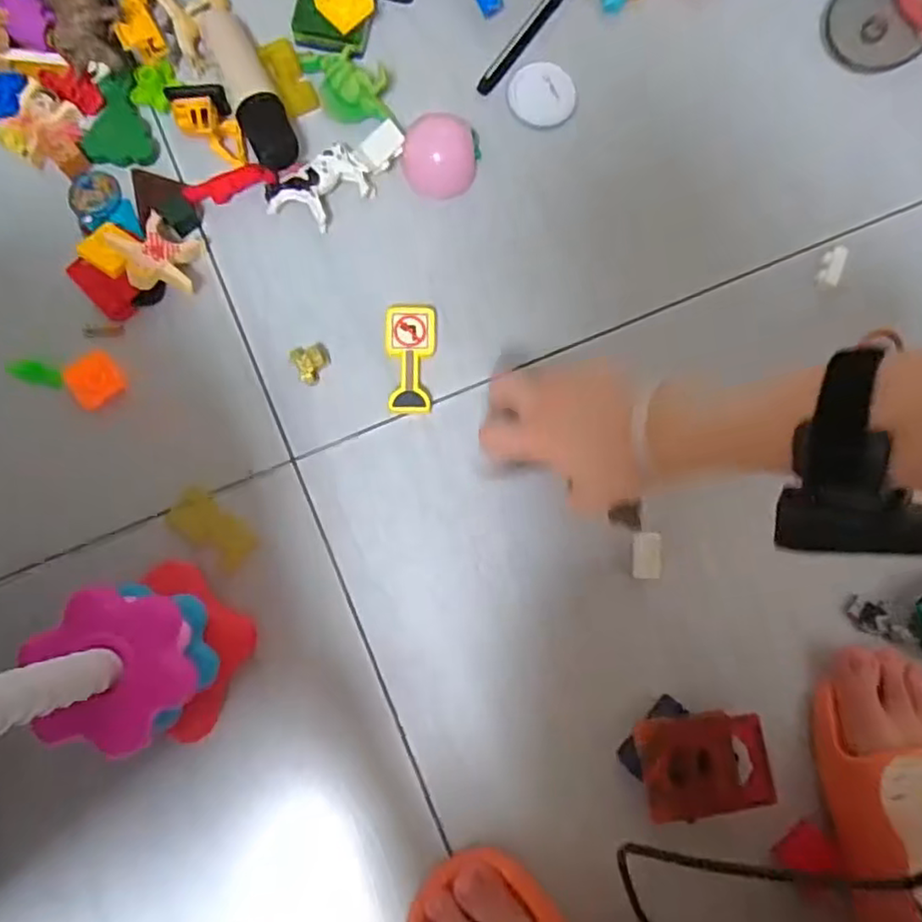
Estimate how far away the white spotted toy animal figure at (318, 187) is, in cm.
50.4
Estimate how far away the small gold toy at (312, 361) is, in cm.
49.1
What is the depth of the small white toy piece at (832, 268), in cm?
50.9
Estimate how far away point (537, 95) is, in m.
0.525
